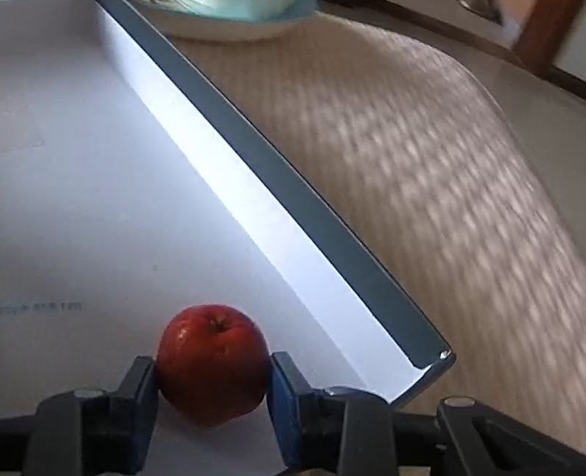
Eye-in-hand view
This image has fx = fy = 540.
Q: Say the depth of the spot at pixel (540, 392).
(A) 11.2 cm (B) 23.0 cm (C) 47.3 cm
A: B
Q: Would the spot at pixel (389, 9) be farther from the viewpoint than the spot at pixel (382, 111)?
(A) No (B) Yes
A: B
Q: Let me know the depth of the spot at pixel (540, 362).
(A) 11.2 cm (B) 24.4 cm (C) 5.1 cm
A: B
